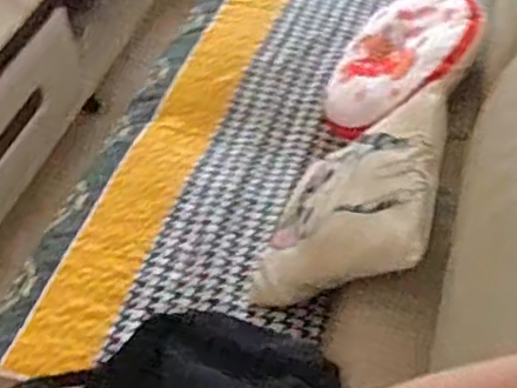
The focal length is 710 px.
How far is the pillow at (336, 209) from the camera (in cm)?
121.7
